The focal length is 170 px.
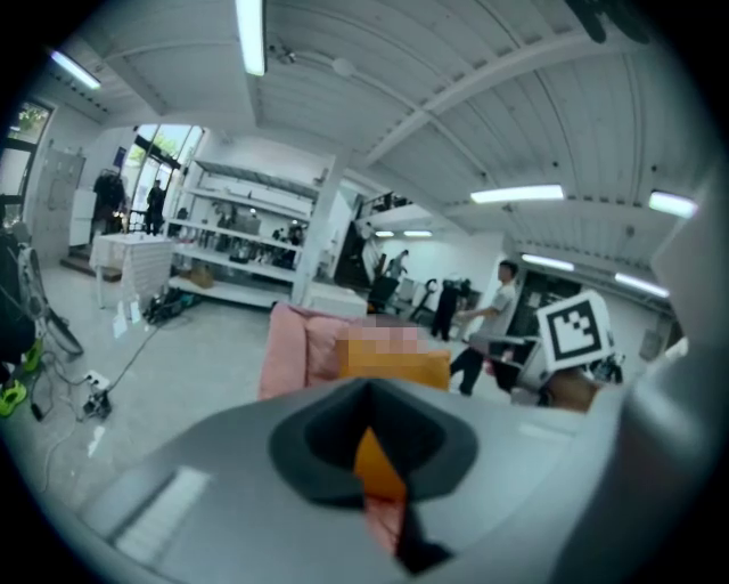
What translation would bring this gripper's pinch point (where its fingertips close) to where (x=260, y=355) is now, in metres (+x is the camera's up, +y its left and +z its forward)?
(-0.542, 1.009, 1.305)

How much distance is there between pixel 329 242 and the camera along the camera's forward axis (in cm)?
436.3

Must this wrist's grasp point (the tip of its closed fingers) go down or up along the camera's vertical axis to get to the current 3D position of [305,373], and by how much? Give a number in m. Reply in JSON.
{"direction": "down", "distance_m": 0.219}

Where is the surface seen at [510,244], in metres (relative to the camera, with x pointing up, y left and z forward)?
(1.182, -3.573, 3.429)

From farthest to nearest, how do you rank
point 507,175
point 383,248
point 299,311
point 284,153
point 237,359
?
point 383,248 → point 284,153 → point 507,175 → point 237,359 → point 299,311

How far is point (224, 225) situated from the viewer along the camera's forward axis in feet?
5.708

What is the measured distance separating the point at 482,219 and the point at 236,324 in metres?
4.761

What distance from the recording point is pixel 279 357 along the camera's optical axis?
1.481ft

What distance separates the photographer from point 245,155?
119.18 inches

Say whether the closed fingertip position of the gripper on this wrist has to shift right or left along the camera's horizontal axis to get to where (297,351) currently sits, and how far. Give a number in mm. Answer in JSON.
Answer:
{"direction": "left", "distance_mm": 226}

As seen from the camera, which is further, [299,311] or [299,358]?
[299,311]

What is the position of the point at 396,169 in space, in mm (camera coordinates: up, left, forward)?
(2171, -537, 2624)

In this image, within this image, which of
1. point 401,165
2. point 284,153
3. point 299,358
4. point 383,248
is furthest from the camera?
point 383,248

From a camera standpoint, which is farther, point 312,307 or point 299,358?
point 312,307

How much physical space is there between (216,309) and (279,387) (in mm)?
2155

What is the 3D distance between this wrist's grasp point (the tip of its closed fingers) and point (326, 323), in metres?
0.528

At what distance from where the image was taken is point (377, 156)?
2.162 m

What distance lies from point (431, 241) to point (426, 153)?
9.682ft

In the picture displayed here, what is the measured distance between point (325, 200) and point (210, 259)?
1.785m

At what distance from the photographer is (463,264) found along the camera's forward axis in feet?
12.923

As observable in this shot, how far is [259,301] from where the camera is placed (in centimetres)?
210.7

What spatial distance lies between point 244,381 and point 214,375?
0.240m

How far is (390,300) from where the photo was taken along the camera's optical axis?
2.408m

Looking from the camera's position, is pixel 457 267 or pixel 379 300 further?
pixel 457 267

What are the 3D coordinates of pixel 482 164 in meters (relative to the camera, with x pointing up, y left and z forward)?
(1.711, -1.552, 1.720)

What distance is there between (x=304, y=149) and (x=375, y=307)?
8.522 ft

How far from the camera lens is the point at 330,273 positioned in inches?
173.17
